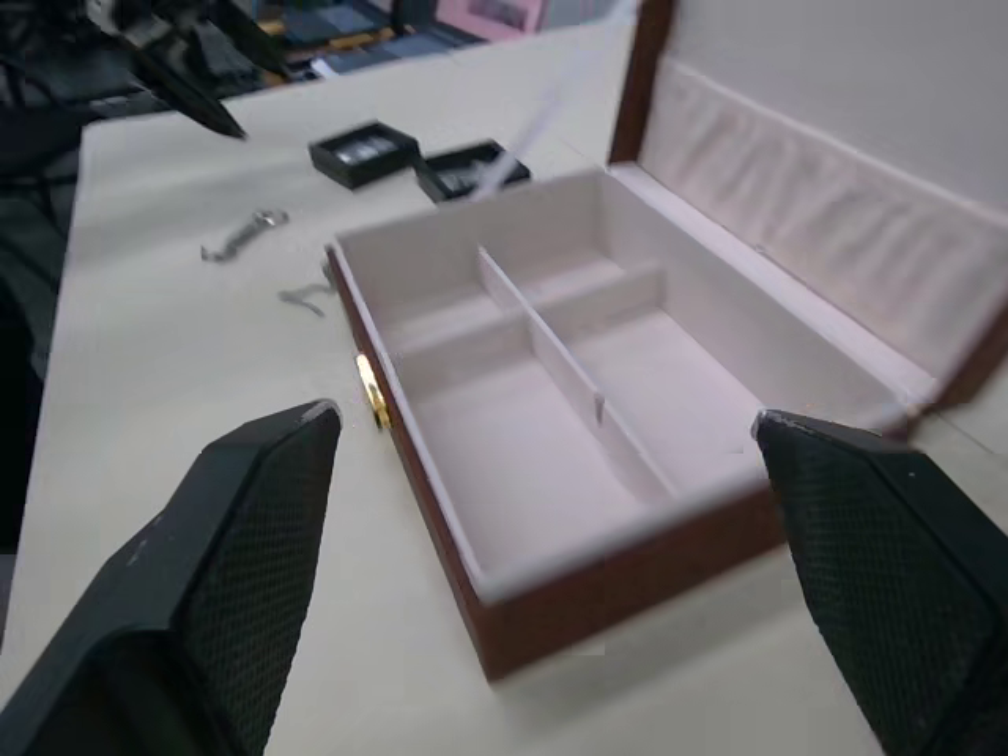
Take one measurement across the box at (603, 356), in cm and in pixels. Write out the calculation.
Actual size: about 21.8 cm
Opposite edges: (417, 499), (869, 154)
Size in the image = sqrt((869 - 417)^2 + (499 - 154)^2) = 569 px
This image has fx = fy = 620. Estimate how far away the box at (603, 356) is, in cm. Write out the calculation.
Distance from the camera = focal length * actual size / size in the image = 620 * 21.8 / 569 = 23.8 cm
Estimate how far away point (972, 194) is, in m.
0.208
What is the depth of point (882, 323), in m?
0.243
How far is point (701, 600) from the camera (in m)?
0.224
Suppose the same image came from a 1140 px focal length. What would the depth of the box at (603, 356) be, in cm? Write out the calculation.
Distance from the camera = focal length * actual size / size in the image = 1140 * 21.8 / 569 = 43.7 cm
